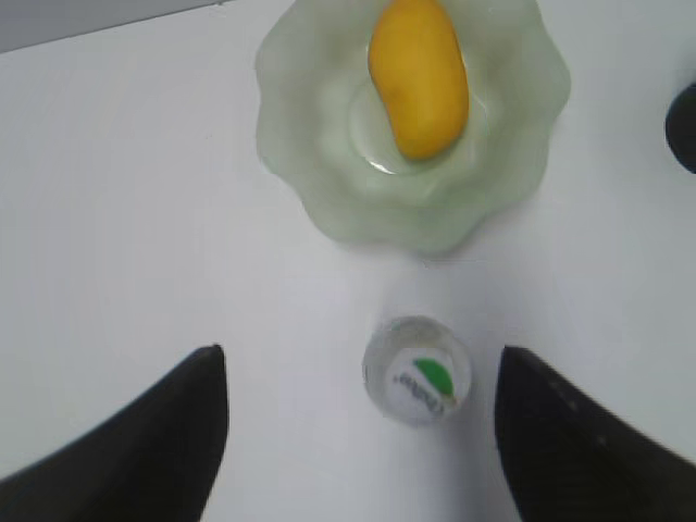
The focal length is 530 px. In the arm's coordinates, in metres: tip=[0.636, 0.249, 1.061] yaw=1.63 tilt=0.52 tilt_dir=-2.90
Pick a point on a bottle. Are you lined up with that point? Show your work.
Bottle: pixel (417, 367)
Spot straight below the gripper: (380, 351)
Offset right in the image ≈ 0.016 m
Offset up in the image ≈ -0.006 m
Image right, in the arm's axes = (cos(yaw), sin(yaw)) = (cos(1.63), sin(1.63)) = (-0.059, 0.998)
Image up, in the arm's axes = (-sin(yaw), cos(yaw)) = (-0.998, -0.059)
Move = offset right * image right + offset up * image up = 0.016 * (-0.059, 0.998) + (-0.006) * (-0.998, -0.059) = (0.005, 0.016) m
Target = tip + move = (0.636, 0.249) + (0.005, 0.016) = (0.641, 0.265) m
Distance to move = sqrt(0.005^2 + 0.016^2) = 0.017 m
Lined up (within 0.02 m)? 0.017 < 0.02, so yes
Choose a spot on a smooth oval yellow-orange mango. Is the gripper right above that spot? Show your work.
Smooth oval yellow-orange mango: pixel (417, 65)
Spot straight below the gripper: (380, 351)
Offset right in the image ≈ 0.019 m
Offset up in the image ≈ 0.181 m
Image right, in the arm's axes = (cos(yaw), sin(yaw)) = (cos(1.63), sin(1.63)) = (-0.059, 0.998)
Image up, in the arm's axes = (-sin(yaw), cos(yaw)) = (-0.998, -0.059)
Move = offset right * image right + offset up * image up = 0.019 * (-0.059, 0.998) + 0.181 * (-0.998, -0.059) = (-0.182, 0.008) m
Target = tip + move = (0.636, 0.249) + (-0.182, 0.008) = (0.454, 0.257) m
Distance to move = sqrt((-0.182)^2 + 0.008^2) = 0.182 m
Lined up (within 0.02 m)? 0.182 >= 0.02, so no
